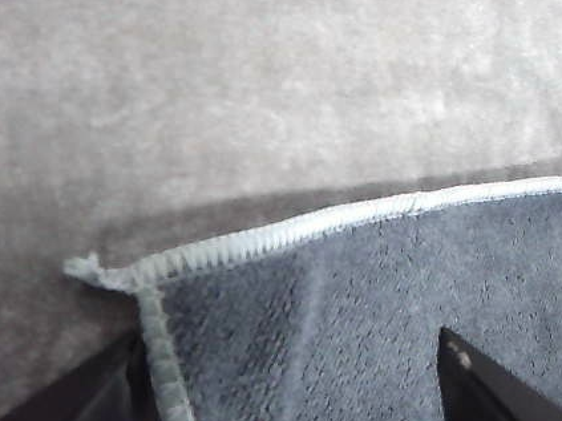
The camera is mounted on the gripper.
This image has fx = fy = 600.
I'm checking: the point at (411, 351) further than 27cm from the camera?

Nope.

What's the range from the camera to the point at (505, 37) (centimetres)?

23.6cm.

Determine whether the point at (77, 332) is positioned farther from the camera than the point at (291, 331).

Nope.

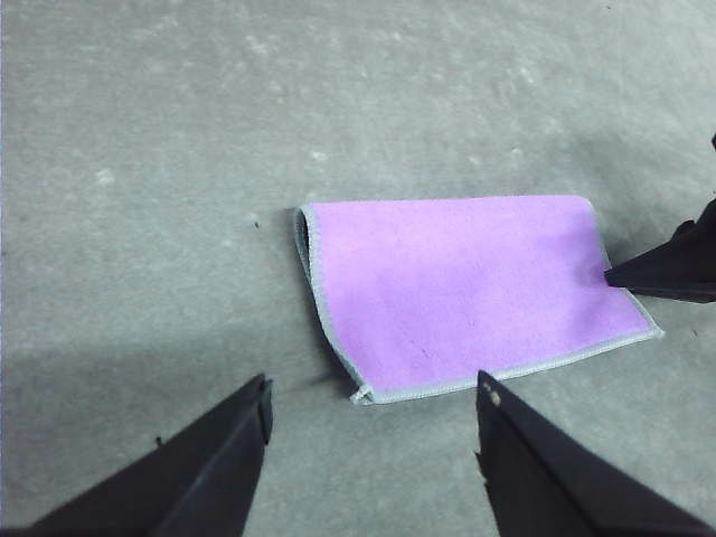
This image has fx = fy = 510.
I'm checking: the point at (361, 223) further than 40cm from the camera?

Nope.

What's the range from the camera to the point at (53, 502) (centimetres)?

20.6cm.

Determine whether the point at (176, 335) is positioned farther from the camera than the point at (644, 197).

Nope.

